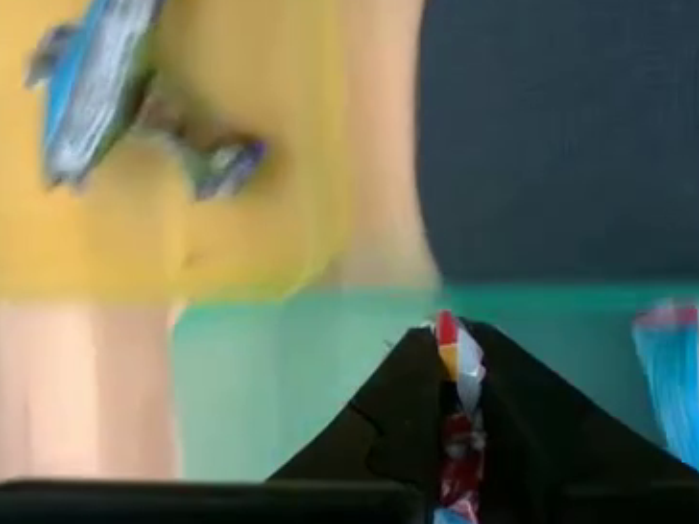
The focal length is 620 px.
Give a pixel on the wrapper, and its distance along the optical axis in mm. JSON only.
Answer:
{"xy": [454, 346], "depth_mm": 95}

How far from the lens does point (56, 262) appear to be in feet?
1.111

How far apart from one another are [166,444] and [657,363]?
0.791 feet

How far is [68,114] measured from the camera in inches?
11.09

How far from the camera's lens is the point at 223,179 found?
10.84 inches

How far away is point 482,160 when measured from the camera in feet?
0.865

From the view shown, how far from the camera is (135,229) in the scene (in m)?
0.322

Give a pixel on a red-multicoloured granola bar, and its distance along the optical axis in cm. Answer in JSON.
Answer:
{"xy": [467, 398], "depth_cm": 8.6}

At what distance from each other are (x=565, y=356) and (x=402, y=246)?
0.276 ft

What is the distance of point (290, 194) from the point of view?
0.293 meters

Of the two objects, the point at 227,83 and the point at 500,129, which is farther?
the point at 227,83

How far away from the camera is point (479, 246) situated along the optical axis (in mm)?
268

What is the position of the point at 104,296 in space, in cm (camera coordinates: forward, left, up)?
(33.3, 13.0, -1.8)

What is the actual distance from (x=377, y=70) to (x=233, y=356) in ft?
0.474

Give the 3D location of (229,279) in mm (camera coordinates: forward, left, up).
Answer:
(307, 59, -8)

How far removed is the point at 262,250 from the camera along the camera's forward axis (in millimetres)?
300

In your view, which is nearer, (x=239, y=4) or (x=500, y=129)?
(x=500, y=129)

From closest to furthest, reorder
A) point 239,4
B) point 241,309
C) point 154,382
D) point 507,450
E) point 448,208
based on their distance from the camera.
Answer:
1. point 507,450
2. point 241,309
3. point 448,208
4. point 239,4
5. point 154,382

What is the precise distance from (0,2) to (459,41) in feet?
0.817
